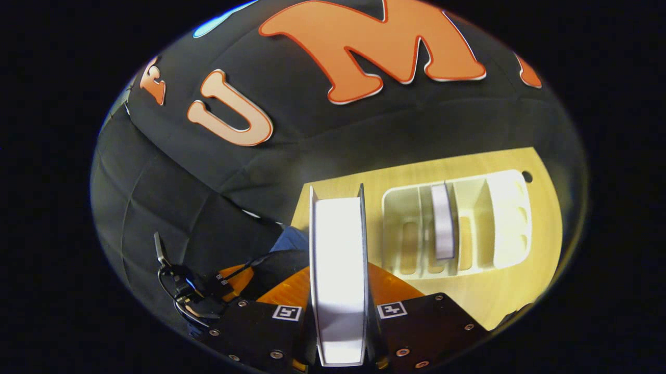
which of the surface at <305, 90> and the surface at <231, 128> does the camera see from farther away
surface at <231, 128>

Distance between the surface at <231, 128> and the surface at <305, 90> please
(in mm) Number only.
268

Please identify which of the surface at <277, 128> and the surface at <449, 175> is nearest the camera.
surface at <277, 128>

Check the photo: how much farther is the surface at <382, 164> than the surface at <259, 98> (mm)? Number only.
301

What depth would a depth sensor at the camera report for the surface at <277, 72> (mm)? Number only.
233

